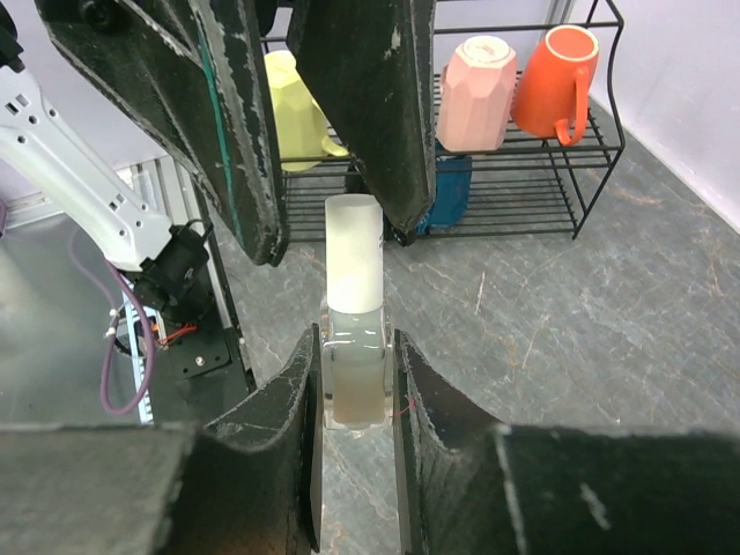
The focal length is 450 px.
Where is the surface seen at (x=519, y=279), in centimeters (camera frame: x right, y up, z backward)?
(20.6, -0.1, -61.3)

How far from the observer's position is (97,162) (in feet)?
1.337

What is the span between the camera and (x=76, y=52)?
0.342 ft

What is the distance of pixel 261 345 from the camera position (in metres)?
0.573

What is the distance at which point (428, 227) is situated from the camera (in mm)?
640

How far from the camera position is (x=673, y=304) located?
1.922ft

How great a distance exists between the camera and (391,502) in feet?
1.550

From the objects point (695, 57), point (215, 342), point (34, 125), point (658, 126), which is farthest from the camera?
point (658, 126)

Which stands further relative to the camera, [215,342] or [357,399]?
[215,342]

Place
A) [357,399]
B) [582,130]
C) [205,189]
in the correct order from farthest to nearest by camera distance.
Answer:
[582,130]
[357,399]
[205,189]

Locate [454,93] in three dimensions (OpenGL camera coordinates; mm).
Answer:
(94, 201, -488)

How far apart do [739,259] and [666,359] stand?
209 millimetres

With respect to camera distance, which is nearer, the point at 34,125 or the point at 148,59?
the point at 148,59

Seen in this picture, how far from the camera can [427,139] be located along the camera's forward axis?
10.5cm

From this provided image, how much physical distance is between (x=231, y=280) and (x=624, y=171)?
0.630m

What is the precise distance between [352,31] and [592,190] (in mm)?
688

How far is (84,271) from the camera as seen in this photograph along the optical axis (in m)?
0.643

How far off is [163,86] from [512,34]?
0.899 m

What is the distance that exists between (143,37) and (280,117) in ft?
1.296

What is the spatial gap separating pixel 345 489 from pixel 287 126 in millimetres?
394

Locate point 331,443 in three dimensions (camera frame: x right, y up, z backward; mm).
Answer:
(-41, -185, -505)

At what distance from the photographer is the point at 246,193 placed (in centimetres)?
8.8

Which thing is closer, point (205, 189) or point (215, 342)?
point (205, 189)
